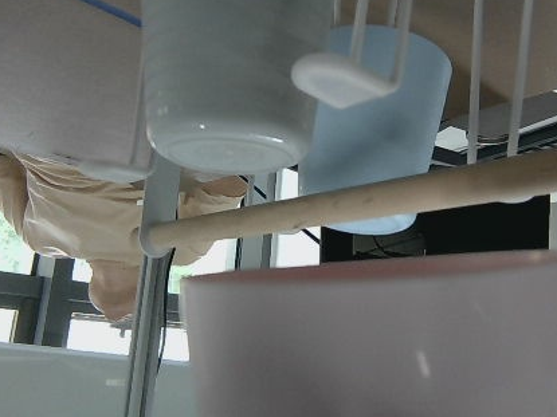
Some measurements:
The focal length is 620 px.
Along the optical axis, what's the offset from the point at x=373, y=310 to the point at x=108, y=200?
137 cm

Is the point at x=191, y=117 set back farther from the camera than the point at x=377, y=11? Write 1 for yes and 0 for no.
0

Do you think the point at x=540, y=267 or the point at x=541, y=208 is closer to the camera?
The point at x=540, y=267

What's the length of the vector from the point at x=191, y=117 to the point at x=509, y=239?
45 cm

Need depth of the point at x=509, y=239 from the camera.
57 cm

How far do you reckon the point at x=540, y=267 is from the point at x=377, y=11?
34 cm

